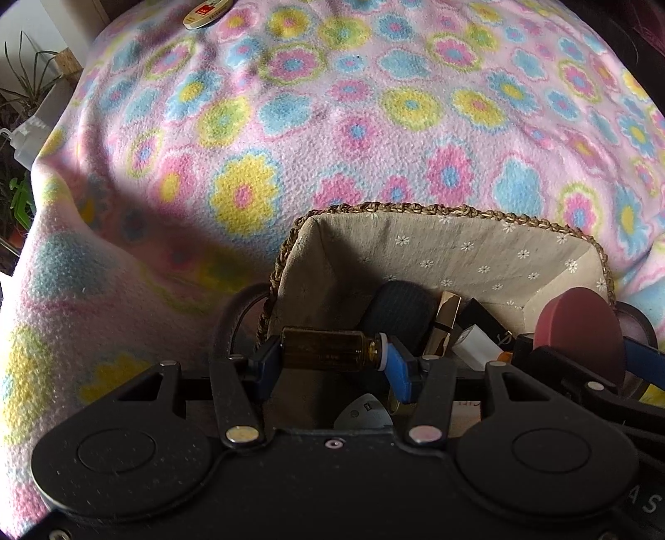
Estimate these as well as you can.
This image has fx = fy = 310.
Measured from the camera, the farther of the surface at (173, 116) and the surface at (519, 237) is the surface at (173, 116).
The camera is separated from the surface at (166, 406) by 67 mm.
The depth of the surface at (564, 376) exceeds that of the surface at (246, 455) by 44 mm.
In camera coordinates, the surface at (264, 86) has a depth of 236 mm.
The distance from the camera to the surface at (264, 67) is 250 mm.
The distance separating the surface at (246, 455) and the surface at (264, 86) is roughly 276 mm.
The Euclidean distance from the surface at (166, 406) to the surface at (173, 116) measures 267 mm.
